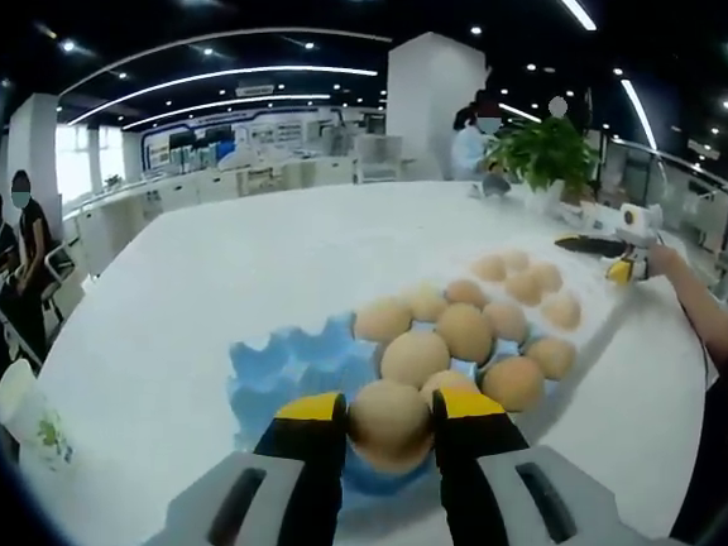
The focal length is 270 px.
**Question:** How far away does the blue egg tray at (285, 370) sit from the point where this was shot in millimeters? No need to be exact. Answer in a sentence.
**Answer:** The z-distance from the camera to the blue egg tray at (285, 370) is 164 mm.

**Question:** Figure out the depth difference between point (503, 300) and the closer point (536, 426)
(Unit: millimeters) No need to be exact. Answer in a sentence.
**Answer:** From the camera, point (503, 300) is more distant than point (536, 426) by 94 mm.

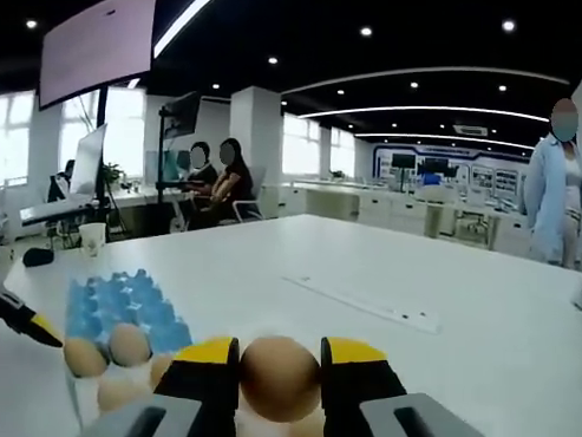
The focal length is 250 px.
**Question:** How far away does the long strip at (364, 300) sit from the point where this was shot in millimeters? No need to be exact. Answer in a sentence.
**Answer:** The z-distance from the camera to the long strip at (364, 300) is 391 mm.

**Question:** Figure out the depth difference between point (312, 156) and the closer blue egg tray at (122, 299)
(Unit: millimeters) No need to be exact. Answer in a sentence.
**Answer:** From the camera, point (312, 156) is more distant than the blue egg tray at (122, 299) by 5654 mm.

